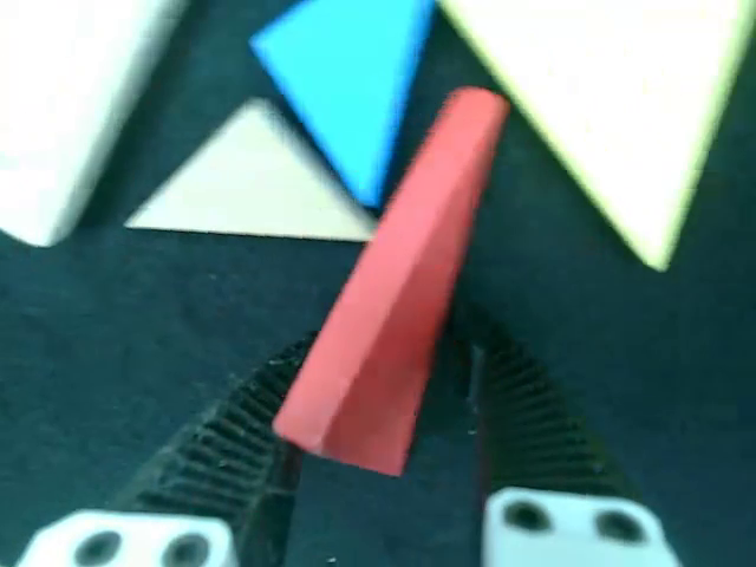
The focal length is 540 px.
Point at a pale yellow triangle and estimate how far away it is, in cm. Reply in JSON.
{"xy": [253, 182], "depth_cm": 10.2}
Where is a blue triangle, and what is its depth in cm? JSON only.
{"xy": [343, 58], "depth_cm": 9.0}
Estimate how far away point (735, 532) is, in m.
0.149
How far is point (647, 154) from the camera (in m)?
0.094
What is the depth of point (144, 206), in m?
0.109
